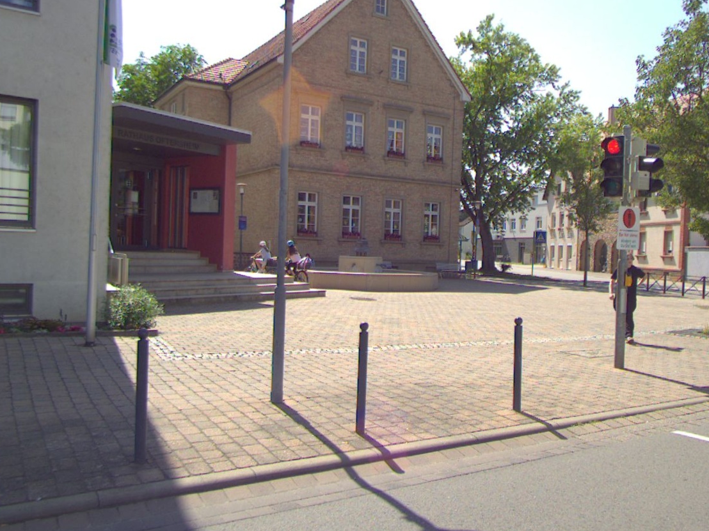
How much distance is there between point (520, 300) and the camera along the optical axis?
61.5 feet

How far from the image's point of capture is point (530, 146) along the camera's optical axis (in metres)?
39.5

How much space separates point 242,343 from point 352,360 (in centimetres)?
175

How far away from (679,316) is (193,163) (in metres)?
13.8

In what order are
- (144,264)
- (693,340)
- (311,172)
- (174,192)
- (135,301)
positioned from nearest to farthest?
(135,301) < (693,340) < (144,264) < (174,192) < (311,172)

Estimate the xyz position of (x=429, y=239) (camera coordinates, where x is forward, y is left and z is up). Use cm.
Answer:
(3454, -412, 137)

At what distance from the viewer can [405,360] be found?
27.2ft

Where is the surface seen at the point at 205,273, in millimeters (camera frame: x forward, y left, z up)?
(15198, 3575, -170)

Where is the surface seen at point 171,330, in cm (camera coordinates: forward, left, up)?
(951, 275, -94)

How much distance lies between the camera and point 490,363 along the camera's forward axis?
8.42 metres

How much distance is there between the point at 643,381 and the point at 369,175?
2566cm

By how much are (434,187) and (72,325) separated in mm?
27286

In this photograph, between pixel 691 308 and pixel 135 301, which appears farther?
pixel 691 308

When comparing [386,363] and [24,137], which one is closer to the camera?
[386,363]

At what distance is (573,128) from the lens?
39613 mm

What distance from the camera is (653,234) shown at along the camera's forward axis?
46.4 meters

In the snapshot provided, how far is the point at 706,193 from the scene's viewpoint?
12869mm

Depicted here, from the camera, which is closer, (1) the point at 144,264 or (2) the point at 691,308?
(1) the point at 144,264

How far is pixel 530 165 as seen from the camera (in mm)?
40583

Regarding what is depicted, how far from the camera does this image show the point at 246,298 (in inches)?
586

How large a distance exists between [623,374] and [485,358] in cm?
179

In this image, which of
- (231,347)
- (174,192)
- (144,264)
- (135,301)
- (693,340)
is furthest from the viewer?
(174,192)

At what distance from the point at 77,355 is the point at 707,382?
7670 mm
